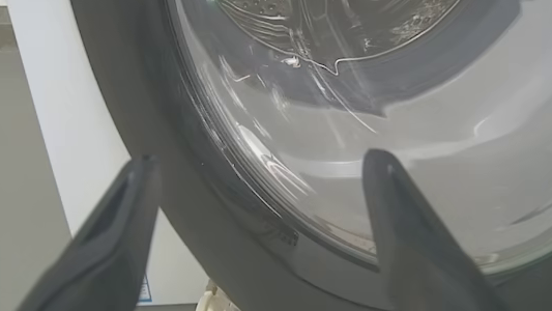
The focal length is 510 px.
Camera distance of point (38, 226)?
Point (38, 226) sits about 783 millimetres away.
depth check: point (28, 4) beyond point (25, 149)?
No.
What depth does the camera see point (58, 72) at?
453 millimetres.
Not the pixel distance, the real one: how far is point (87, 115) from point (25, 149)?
I get 510 millimetres.
